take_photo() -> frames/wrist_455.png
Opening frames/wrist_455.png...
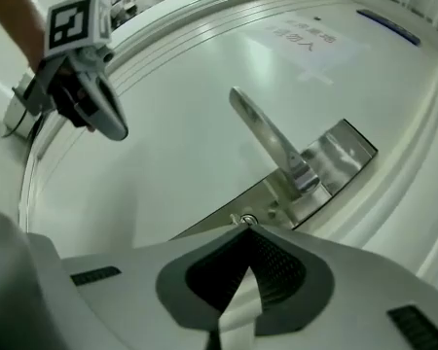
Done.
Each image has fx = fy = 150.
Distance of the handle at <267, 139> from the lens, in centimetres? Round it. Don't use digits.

thirteen centimetres

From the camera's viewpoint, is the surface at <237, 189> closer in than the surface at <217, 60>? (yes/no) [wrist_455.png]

yes

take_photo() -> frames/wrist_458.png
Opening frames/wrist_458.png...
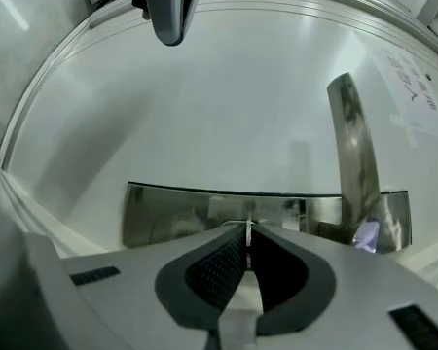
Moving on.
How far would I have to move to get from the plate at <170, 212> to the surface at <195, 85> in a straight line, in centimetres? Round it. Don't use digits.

seventeen centimetres

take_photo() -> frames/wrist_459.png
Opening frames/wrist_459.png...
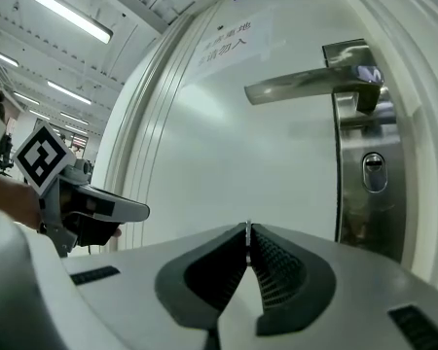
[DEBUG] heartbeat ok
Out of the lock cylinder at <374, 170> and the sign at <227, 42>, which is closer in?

the lock cylinder

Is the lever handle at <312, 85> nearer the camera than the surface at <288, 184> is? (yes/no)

yes

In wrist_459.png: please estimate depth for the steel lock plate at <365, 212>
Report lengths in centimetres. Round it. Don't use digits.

ten centimetres

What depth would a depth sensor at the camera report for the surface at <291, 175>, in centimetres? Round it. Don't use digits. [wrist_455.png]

eleven centimetres

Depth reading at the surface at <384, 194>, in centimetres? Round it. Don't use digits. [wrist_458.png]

eleven centimetres

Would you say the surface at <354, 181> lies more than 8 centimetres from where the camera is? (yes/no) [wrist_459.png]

yes

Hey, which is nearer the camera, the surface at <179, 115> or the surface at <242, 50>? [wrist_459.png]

the surface at <242, 50>

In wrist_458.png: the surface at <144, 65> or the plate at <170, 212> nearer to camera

the plate at <170, 212>

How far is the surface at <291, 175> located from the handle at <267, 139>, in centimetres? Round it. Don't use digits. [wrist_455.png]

four centimetres

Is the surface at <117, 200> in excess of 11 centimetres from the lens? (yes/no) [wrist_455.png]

yes

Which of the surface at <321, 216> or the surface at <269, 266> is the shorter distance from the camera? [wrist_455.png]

the surface at <269, 266>

